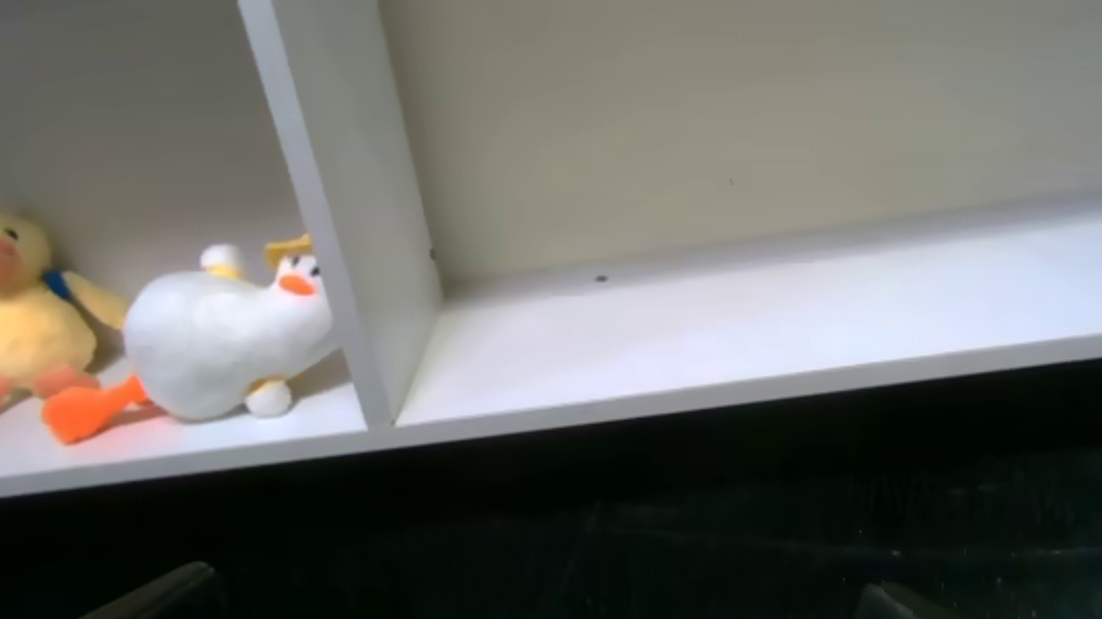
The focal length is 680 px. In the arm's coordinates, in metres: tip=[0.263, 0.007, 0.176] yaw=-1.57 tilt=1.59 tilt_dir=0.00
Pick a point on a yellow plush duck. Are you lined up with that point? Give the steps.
Yellow plush duck: pixel (23, 325)
Where the gripper would land if it went straight down: below the picture
Offset right in the picture ~ -0.330 m
Offset up in the picture ~ 0.287 m
Picture right, in the arm's axes = (cos(yaw), sin(yaw)) = (cos(-1.57), sin(-1.57)) = (0.001, -1.000)
Picture up, in the arm's axes = (-sin(yaw), cos(yaw)) = (1.000, 0.001)
Move = offset right * picture right + offset up * picture up = -0.330 * (0.001, -1.000) + 0.287 * (1.000, 0.001) = (0.287, 0.330) m
Target = tip + move = (0.263, 0.007) + (0.287, 0.330) = (0.550, 0.337) m
Length of the move = sqrt(0.287**2 + 0.330**2) = 0.437 m
Lined up (within 0.02 m)? 0.437 >= 0.02, so no
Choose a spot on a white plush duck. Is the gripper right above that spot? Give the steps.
White plush duck: pixel (229, 336)
Where the gripper would land if it went straight down: below the picture
Offset right in the picture ~ -0.169 m
Offset up in the picture ~ 0.222 m
Picture right, in the arm's axes = (cos(yaw), sin(yaw)) = (cos(-1.57), sin(-1.57)) = (0.001, -1.000)
Picture up, in the arm's axes = (-sin(yaw), cos(yaw)) = (1.000, 0.001)
Move = offset right * picture right + offset up * picture up = -0.169 * (0.001, -1.000) + 0.222 * (1.000, 0.001) = (0.222, 0.169) m
Target = tip + move = (0.263, 0.007) + (0.222, 0.169) = (0.485, 0.176) m
Length of the move = sqrt(0.222**2 + 0.169**2) = 0.279 m
Lined up (within 0.02 m)? 0.279 >= 0.02, so no
